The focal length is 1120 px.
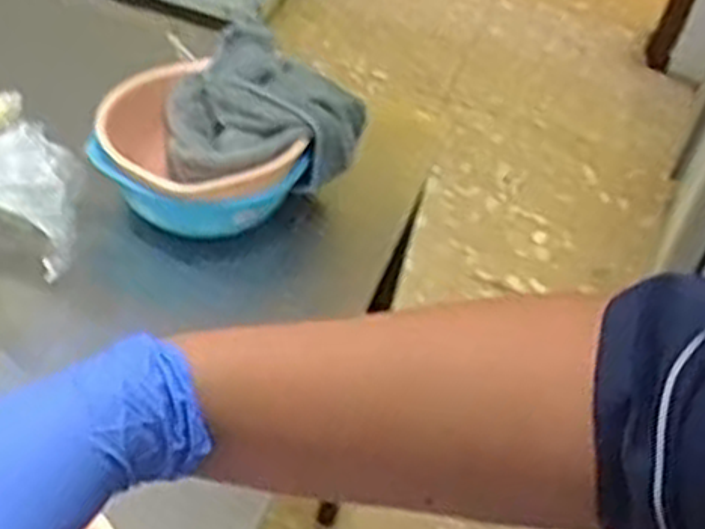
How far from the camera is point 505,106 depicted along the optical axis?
2346 millimetres

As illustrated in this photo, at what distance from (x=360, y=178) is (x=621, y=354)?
0.634 meters

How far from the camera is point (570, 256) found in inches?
81.17

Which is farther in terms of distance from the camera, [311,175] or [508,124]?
[508,124]

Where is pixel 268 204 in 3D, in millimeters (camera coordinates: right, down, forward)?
(-72, -52, 965)

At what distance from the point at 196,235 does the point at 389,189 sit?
19.4 centimetres

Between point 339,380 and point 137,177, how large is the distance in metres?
0.557

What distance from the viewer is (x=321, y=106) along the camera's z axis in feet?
3.152

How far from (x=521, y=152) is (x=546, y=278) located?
327 millimetres

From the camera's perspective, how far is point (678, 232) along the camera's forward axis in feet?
4.931

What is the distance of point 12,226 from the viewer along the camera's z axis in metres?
0.913

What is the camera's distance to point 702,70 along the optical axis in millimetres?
2541

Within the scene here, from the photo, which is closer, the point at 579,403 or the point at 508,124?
the point at 579,403

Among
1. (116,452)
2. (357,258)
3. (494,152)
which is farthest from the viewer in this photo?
(494,152)

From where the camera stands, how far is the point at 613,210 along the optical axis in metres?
2.159

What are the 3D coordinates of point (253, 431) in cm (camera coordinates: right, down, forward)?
(-3.4, 5.8, 38.6)

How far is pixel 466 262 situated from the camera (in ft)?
6.699

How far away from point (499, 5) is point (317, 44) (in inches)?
18.13

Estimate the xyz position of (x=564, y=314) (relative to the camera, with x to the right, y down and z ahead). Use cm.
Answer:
(7.9, 1.9, 43.6)

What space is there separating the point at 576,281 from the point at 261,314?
113.0cm

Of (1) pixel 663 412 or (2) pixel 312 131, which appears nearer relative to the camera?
(1) pixel 663 412

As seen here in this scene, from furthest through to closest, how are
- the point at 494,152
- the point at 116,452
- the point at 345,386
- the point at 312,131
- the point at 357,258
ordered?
1. the point at 494,152
2. the point at 357,258
3. the point at 312,131
4. the point at 345,386
5. the point at 116,452

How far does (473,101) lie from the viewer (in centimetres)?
236.1
